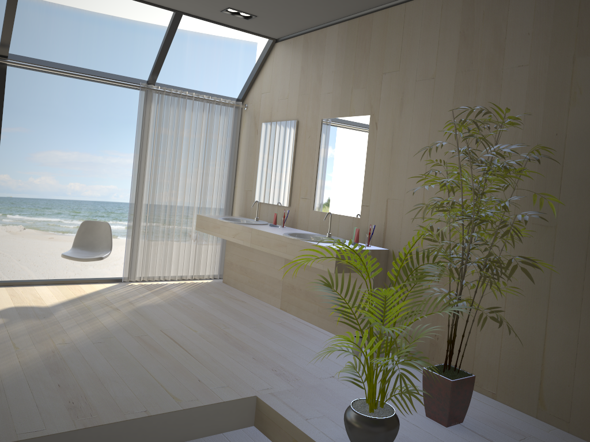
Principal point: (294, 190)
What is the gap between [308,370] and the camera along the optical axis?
11.0 feet

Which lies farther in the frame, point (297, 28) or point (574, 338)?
point (297, 28)

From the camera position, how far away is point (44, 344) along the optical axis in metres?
3.37

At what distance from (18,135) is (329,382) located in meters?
13.4

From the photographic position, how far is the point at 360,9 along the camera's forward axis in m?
4.36

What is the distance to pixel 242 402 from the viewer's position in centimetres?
283

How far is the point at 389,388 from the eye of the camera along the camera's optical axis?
10.4 ft

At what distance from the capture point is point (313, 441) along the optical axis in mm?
2448

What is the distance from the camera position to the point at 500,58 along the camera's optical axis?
330cm

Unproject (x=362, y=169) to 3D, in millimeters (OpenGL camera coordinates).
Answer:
(570, 176, -4291)

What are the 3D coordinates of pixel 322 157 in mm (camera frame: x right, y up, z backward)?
(260, 302, -4741)

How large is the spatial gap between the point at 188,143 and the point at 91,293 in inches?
72.6

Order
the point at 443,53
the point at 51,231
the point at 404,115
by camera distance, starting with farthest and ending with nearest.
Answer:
1. the point at 51,231
2. the point at 404,115
3. the point at 443,53

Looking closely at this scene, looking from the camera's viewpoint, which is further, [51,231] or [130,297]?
[51,231]

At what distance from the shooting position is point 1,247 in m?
13.7

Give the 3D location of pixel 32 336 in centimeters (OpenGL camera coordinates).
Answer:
(-180, -100, -349)

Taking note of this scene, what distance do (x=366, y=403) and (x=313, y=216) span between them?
2.49 meters

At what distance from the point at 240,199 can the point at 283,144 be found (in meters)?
1.05

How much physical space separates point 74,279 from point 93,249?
1.68 ft

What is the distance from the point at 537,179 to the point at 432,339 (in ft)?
4.36

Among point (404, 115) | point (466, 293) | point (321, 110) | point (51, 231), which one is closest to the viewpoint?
point (466, 293)

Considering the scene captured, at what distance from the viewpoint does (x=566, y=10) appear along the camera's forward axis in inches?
117

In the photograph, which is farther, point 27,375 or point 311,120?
point 311,120
